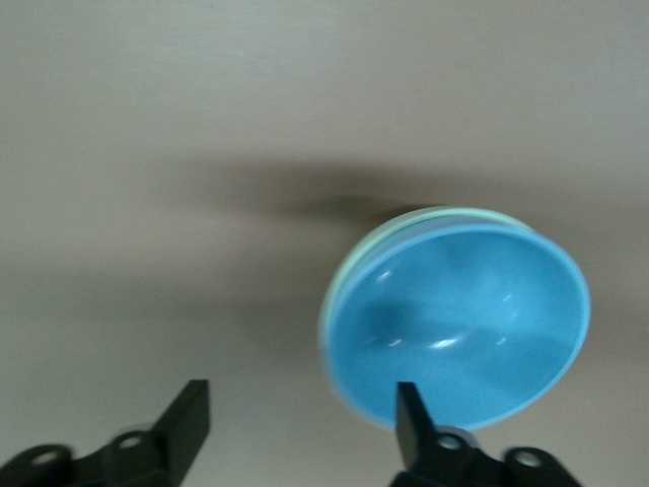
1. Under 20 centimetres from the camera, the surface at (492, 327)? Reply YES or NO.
NO
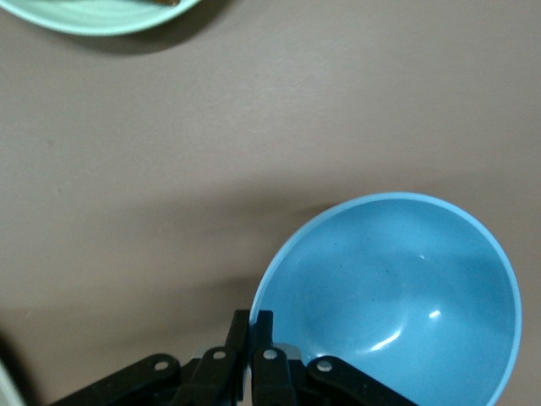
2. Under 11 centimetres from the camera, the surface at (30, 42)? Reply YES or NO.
NO
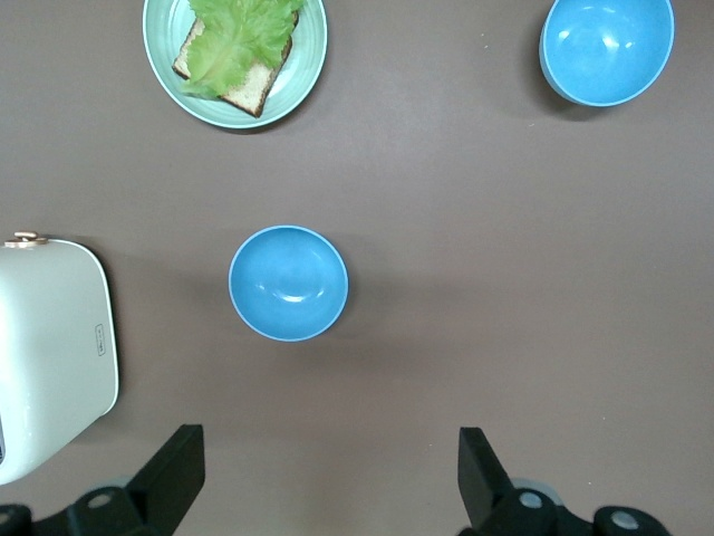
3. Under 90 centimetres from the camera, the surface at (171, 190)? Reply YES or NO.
YES
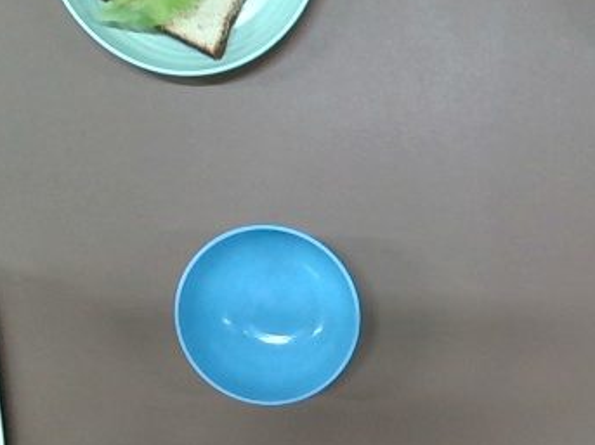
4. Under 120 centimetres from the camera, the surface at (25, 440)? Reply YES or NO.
YES
